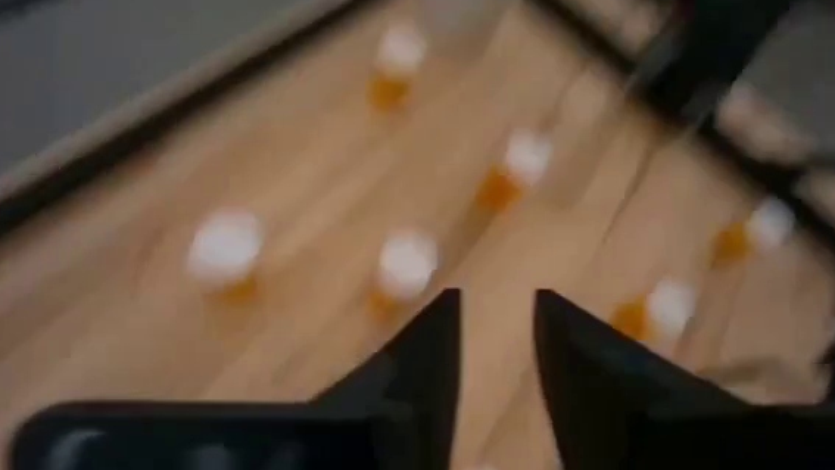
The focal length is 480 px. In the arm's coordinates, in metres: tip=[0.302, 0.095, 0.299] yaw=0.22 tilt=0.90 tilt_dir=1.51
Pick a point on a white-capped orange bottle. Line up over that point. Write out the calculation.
White-capped orange bottle: pixel (516, 174)
Spot straight below the gripper: (343, 441)
Offset right in the image: about 0.131 m
Offset up in the image: about 0.240 m
Image right, in the arm's axes = (cos(yaw), sin(yaw)) = (cos(0.22), sin(0.22)) = (0.976, 0.218)
Image up, in the arm's axes = (-sin(yaw), cos(yaw)) = (-0.218, 0.976)
Move = offset right * image right + offset up * image up = 0.131 * (0.976, 0.218) + 0.240 * (-0.218, 0.976) = (0.076, 0.263) m
Target = tip + move = (0.302, 0.095) + (0.076, 0.263) = (0.378, 0.358) m
Length of the move = sqrt(0.076^2 + 0.263^2) = 0.274 m
Lined up already (within 0.02 m)? 0.274 >= 0.02, so no
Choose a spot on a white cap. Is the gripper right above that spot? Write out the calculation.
White cap: pixel (228, 237)
Spot straight below the gripper: (343, 441)
Offset right in the image: about -0.103 m
Offset up in the image: about 0.121 m
Image right, in the arm's axes = (cos(yaw), sin(yaw)) = (cos(0.22), sin(0.22)) = (0.976, 0.218)
Image up, in the arm's axes = (-sin(yaw), cos(yaw)) = (-0.218, 0.976)
Move = offset right * image right + offset up * image up = -0.103 * (0.976, 0.218) + 0.121 * (-0.218, 0.976) = (-0.127, 0.096) m
Target = tip + move = (0.302, 0.095) + (-0.127, 0.096) = (0.175, 0.191) m
Length of the move = sqrt((-0.127)^2 + 0.096^2) = 0.159 m
Lined up (within 0.02 m)? 0.159 >= 0.02, so no
